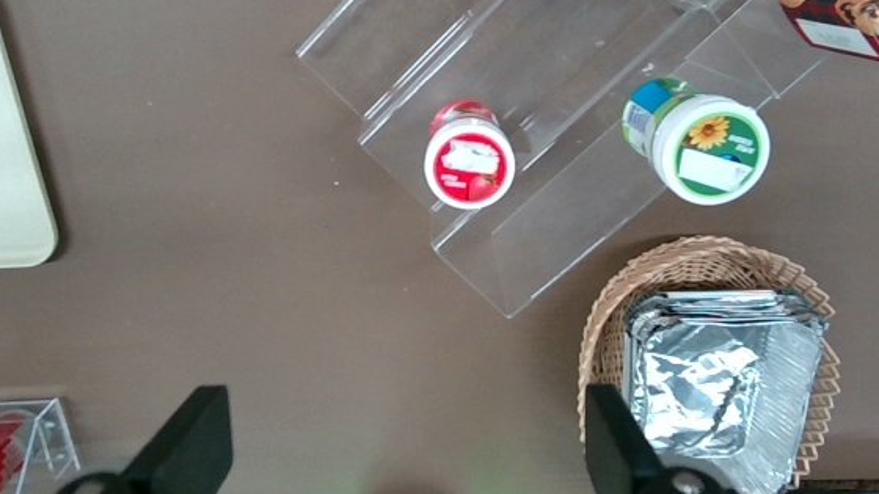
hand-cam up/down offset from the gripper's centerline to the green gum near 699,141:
5.4 cm up
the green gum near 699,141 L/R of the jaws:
right
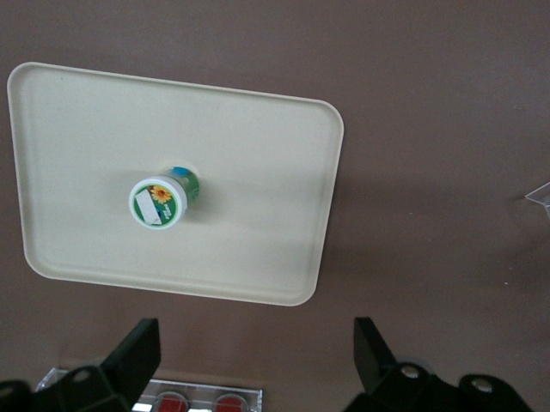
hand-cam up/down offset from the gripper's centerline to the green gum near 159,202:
3.5 cm up
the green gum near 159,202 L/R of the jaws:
left
